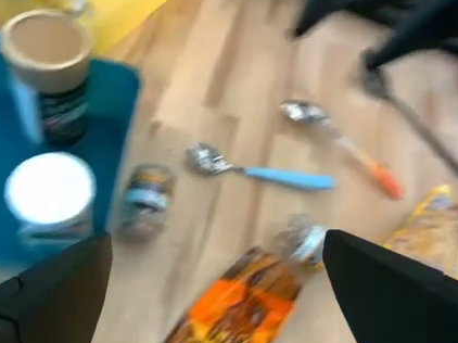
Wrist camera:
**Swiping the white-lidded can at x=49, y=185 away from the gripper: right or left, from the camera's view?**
Left

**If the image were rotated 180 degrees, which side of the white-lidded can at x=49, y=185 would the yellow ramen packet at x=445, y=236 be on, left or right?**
Left

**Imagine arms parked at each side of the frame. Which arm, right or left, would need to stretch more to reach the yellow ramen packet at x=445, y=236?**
Left

